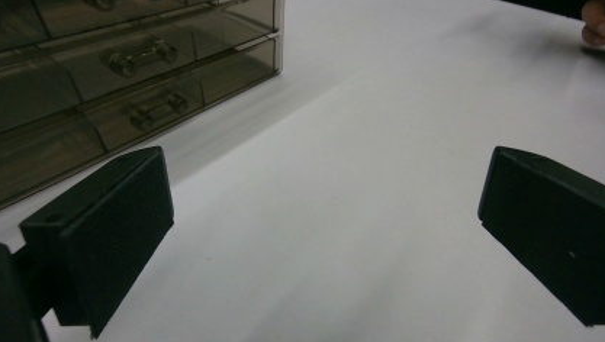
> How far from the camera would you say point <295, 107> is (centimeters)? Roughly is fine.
25 cm
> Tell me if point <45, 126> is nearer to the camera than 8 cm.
No
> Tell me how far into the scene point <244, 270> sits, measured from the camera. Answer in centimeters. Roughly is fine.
15 cm
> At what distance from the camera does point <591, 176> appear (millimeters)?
218 mm
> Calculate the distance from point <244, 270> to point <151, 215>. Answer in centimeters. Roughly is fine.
8 cm
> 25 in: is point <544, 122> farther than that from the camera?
No
